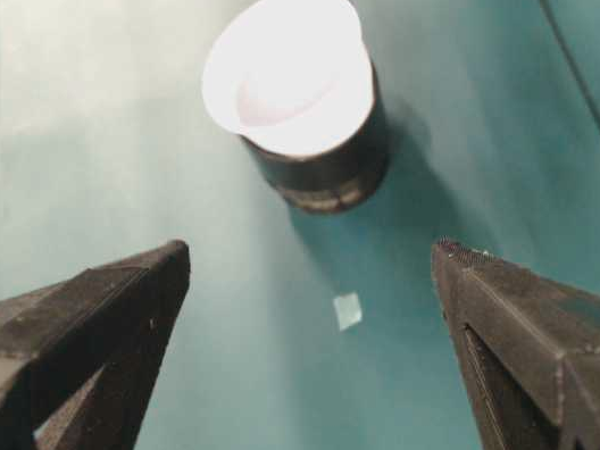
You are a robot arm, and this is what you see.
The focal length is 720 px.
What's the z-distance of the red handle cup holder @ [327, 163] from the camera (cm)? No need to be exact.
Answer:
33 cm
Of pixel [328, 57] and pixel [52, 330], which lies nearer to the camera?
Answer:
Pixel [52, 330]
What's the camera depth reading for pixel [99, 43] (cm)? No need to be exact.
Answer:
47 cm
